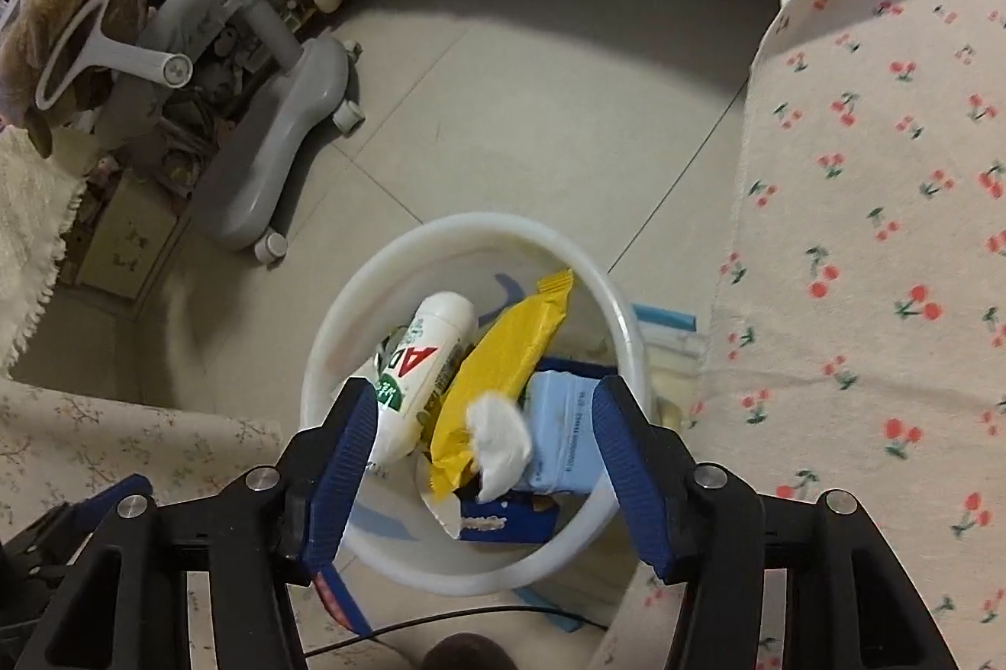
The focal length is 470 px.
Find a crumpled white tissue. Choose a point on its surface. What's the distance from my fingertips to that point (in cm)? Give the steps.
Where the fingertips would meet: at (490, 395), depth ≈ 12.9 cm
Crumpled white tissue: at (503, 437), depth ≈ 17.7 cm
Forward = object depth - fingertip depth = 17.7 - 12.9 = 4.8 cm
Right of the fingertips ≈ 0.5 cm
Down from the fingertips ≈ 3.1 cm
Total distance = sqrt(forward^2 + right^2 + down^2) = sqrt(4.8^2 + 0.5^2 + 3.1^2) = 5.7 cm
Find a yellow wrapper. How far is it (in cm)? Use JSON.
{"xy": [507, 357], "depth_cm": 20.8}
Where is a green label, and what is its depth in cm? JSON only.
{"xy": [391, 394], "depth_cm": 24.3}
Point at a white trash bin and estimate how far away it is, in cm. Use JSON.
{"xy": [331, 342], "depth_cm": 25.6}
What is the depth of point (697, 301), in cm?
46.3
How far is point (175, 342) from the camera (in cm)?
105.8
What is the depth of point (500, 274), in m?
0.285
